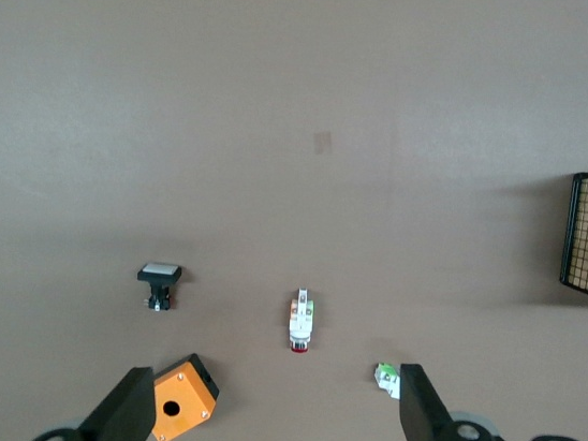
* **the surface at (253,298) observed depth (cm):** 58.2
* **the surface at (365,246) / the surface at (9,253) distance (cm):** 49.2
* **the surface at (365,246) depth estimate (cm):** 57.1
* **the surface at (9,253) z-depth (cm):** 58.1
